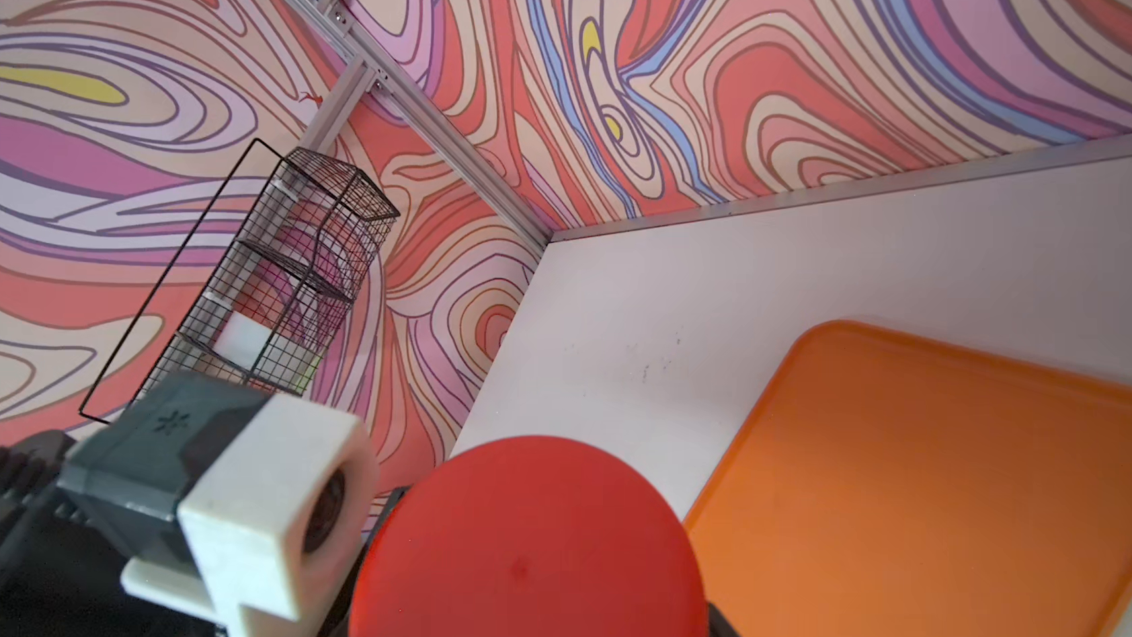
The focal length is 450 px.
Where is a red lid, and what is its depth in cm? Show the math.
Position in the image: (529, 596)
Endpoints: (352, 606), (707, 606)
Size in the image = 707 − 352 = 355 px
Physical size ≈ 5.7 cm
Distance from the camera = focal length × physical size ÷ size in the image = 450 × 5.7 ÷ 355 = 7.2 cm
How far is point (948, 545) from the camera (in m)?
0.296
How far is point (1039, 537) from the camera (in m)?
0.272
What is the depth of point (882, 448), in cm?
34.5
